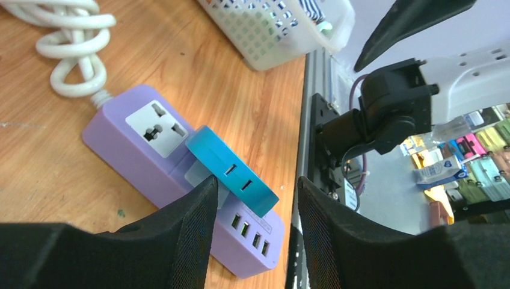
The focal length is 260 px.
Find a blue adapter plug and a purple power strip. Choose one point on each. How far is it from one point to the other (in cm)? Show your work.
Blue adapter plug: at (213, 153), depth ≈ 13.9 cm
Purple power strip: at (246, 235), depth ≈ 18.3 cm
Difference across the image ≈ 6.1 cm
Depth difference = 18.3 − 13.9 = 4.4 cm
Total distance = √(difference across the image² + depth difference²) = √(6.1² + 4.4²) = 7.5 cm
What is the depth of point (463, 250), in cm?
3.2
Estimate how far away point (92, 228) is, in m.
0.151
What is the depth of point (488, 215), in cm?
329.7
